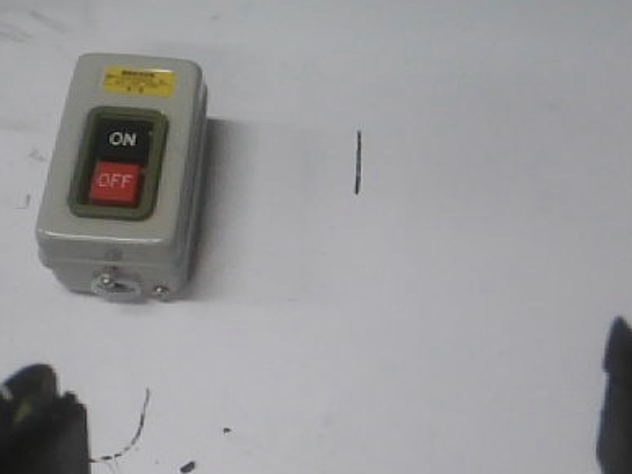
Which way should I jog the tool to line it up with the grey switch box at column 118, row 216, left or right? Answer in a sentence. The side of the gripper that the grey switch box is on is the left.
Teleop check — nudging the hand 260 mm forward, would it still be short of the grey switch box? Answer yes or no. no
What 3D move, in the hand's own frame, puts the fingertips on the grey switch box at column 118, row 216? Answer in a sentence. The fingertips will meet the grey switch box at column 118, row 216 after a gripper-frame move of 83 mm left, 46 mm down and 190 mm forward.
